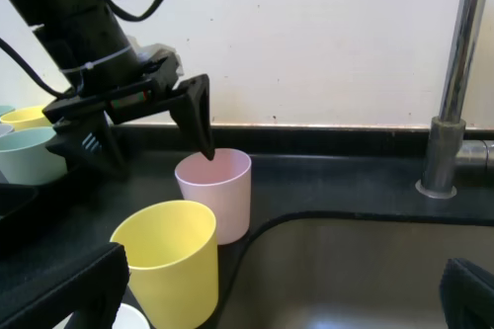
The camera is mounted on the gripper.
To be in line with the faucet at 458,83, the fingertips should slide 18.8 centimeters to the right.
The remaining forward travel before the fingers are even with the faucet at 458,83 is 28.5 centimeters.
